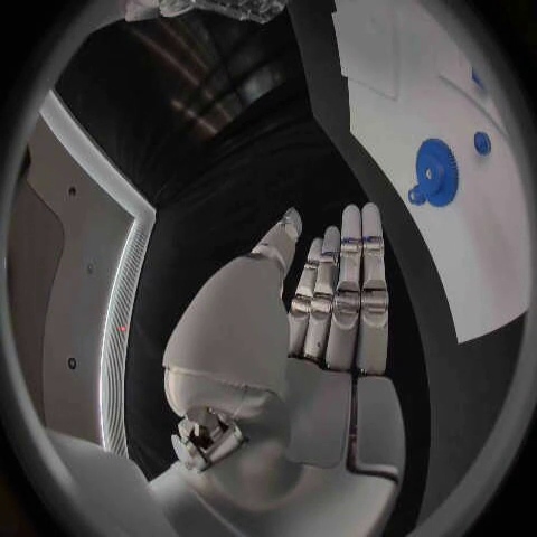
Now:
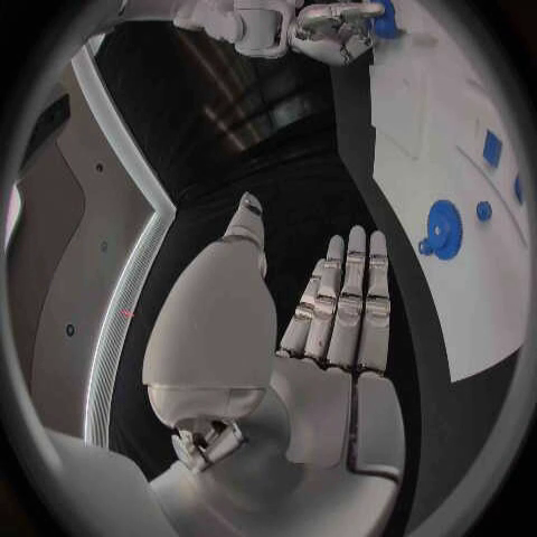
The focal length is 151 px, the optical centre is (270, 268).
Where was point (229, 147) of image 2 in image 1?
[201, 133]
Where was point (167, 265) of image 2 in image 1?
[155, 270]
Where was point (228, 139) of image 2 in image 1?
[199, 125]
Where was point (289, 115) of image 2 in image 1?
[259, 88]
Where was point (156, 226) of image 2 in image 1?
[138, 233]
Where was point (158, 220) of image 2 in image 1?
[139, 227]
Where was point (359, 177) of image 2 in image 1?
[338, 136]
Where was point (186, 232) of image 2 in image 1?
[169, 231]
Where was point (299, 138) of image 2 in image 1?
[272, 110]
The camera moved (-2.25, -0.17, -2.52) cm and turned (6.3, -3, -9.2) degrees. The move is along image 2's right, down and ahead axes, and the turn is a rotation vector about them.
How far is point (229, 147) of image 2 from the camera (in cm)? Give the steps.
In image 1: (201, 133)
Lens distortion: too large to triangulate
Depth by eye ≈ 108.7 cm
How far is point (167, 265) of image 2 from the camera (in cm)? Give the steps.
In image 1: (155, 270)
Lens distortion: too large to triangulate
Depth by eye ≈ 117.0 cm
